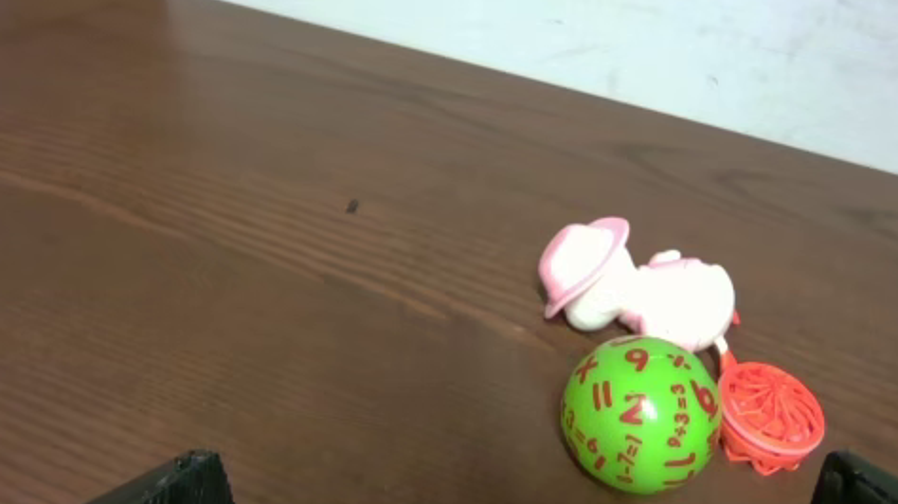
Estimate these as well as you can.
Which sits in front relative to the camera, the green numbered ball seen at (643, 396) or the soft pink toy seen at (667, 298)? The green numbered ball, I think.
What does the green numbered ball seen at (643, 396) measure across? I'd say 6.1 centimetres.
